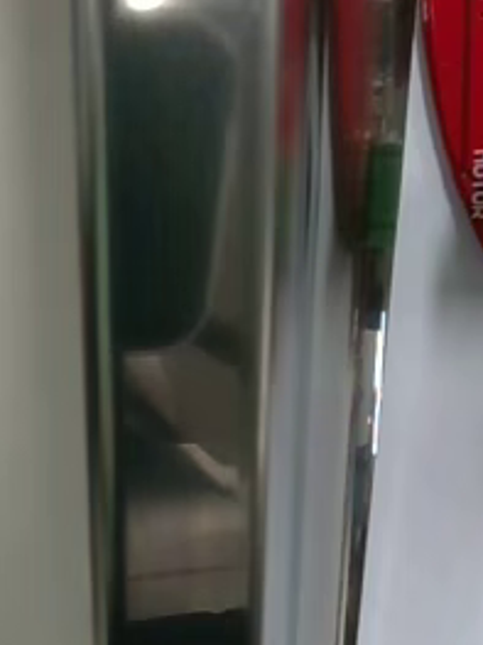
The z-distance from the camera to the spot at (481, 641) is 116 mm.
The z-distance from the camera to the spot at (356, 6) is 101 mm.
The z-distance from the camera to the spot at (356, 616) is 116 mm.
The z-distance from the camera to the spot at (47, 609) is 111 mm.
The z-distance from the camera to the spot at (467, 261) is 107 mm.
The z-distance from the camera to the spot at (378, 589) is 116 mm.
